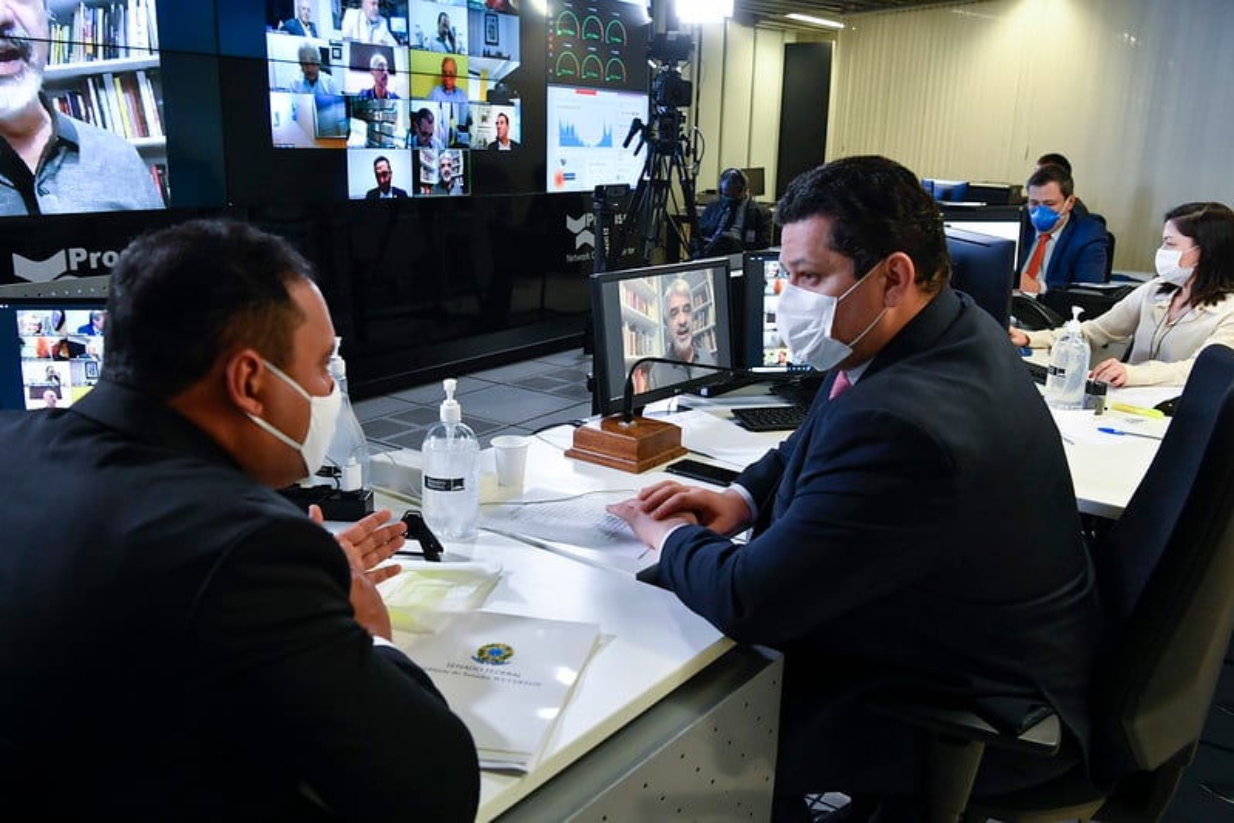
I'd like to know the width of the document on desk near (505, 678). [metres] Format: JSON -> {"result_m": 0.21}
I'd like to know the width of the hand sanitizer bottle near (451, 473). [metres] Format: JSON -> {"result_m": 0.08}
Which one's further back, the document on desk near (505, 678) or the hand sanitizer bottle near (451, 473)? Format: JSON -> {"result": "hand sanitizer bottle"}
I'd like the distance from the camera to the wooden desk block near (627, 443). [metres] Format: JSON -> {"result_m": 2.37}
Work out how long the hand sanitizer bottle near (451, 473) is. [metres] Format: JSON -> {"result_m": 0.23}
